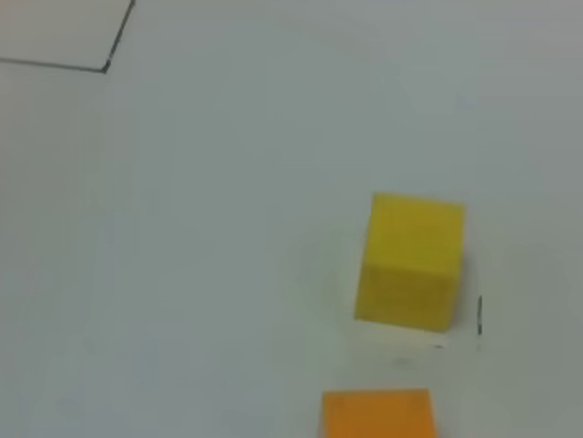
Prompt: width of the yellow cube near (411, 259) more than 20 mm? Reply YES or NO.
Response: YES

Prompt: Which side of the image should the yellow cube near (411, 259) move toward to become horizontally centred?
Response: left

